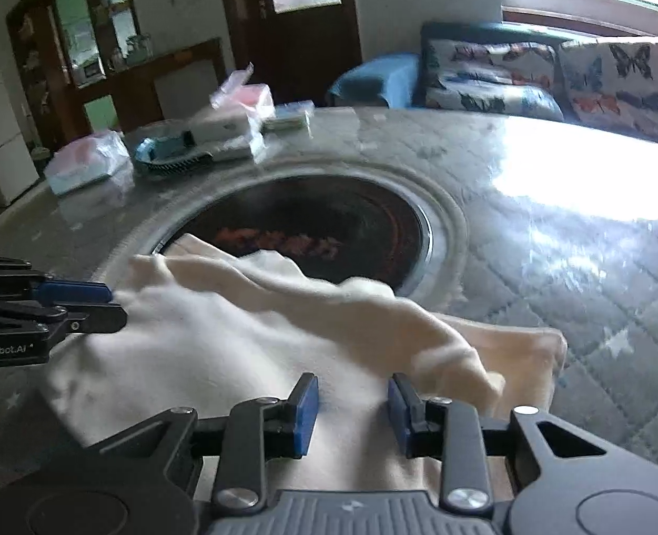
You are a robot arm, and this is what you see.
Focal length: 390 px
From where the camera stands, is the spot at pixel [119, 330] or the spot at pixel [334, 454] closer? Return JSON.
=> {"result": "spot at pixel [334, 454]"}
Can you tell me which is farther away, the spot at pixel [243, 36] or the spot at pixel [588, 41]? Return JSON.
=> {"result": "spot at pixel [243, 36]"}
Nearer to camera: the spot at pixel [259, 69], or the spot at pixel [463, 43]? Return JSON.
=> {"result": "spot at pixel [463, 43]"}
